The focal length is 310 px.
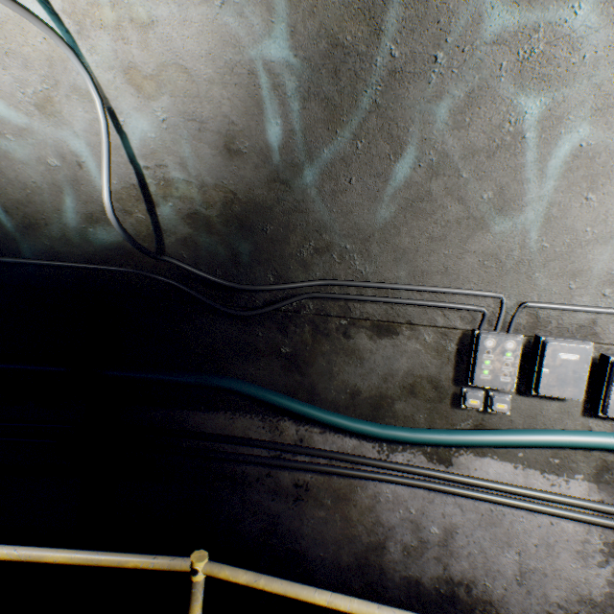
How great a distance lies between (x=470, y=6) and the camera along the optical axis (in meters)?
1.29

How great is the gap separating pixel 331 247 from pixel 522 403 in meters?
1.80

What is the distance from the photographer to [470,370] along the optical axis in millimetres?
2199

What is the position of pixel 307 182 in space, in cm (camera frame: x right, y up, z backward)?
(0, 82, -203)

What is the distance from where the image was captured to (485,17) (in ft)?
4.31

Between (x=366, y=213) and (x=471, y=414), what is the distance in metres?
1.69

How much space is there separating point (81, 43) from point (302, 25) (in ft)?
3.75

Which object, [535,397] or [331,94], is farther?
[535,397]

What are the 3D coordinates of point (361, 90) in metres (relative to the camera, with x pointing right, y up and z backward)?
(0.29, 1.14, -1.62)

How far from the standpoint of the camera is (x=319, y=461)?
100 inches

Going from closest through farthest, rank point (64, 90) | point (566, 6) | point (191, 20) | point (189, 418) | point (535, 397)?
1. point (566, 6)
2. point (191, 20)
3. point (64, 90)
4. point (535, 397)
5. point (189, 418)

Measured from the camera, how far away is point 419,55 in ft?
4.79

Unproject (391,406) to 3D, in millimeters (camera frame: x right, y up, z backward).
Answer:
(671, -785, -2428)

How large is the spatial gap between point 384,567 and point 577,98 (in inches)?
130

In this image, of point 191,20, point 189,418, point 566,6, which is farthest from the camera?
point 189,418

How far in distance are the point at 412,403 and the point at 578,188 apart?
5.65 ft

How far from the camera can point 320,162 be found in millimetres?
1931

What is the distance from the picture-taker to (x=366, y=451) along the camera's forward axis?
8.12 feet

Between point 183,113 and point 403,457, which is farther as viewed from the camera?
point 403,457

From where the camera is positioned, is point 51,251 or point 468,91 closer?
point 468,91

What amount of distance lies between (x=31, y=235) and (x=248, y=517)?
2795 millimetres

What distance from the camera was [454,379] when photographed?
2330mm

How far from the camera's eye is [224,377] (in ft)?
8.11
